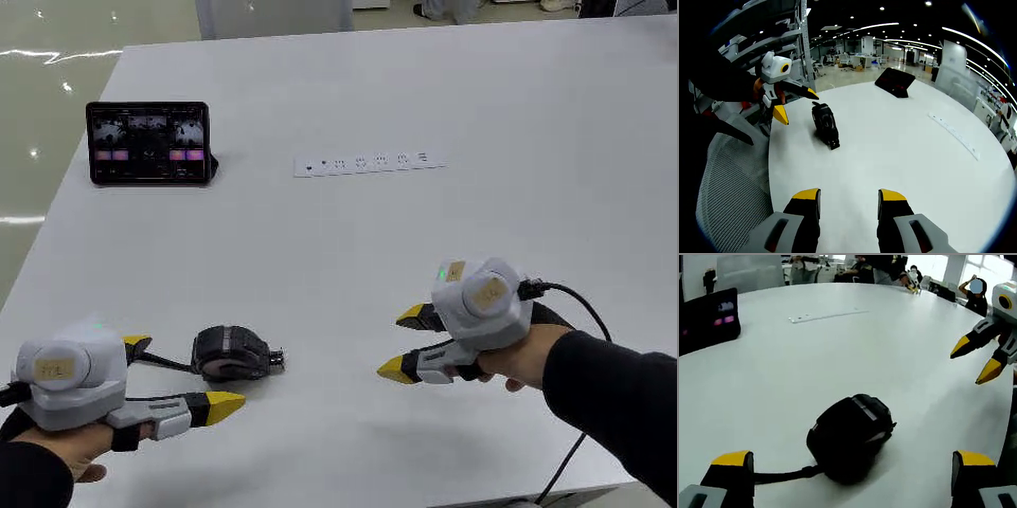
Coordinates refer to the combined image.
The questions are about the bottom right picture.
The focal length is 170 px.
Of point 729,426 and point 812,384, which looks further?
point 812,384

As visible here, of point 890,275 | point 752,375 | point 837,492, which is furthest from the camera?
point 890,275

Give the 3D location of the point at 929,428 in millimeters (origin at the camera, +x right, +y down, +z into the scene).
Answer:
(128, 76, 248)

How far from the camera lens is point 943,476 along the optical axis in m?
0.184

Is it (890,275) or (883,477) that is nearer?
(883,477)

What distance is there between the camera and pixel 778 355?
1.130 ft

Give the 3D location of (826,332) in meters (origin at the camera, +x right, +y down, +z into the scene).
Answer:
(-0.060, -0.128, 0.447)

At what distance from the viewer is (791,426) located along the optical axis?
0.725ft

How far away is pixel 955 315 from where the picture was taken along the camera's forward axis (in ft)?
3.171

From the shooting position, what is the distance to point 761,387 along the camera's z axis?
0.877 feet

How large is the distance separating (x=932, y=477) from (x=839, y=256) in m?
7.013

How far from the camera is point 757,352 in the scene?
13.48 inches

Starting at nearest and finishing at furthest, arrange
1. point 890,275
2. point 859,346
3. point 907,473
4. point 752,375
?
point 907,473 < point 752,375 < point 859,346 < point 890,275

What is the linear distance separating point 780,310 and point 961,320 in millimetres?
1007

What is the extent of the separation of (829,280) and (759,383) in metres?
3.432

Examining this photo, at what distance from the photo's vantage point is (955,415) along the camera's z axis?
0.884 ft

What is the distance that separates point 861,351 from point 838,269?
3460 millimetres

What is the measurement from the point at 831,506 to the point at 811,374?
224mm

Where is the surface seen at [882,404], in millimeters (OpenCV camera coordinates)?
(33, 22, 162)

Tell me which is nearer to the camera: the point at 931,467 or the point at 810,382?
the point at 931,467

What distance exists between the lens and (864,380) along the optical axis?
0.318 meters

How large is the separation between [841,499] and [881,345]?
0.365m

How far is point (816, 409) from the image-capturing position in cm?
25.2
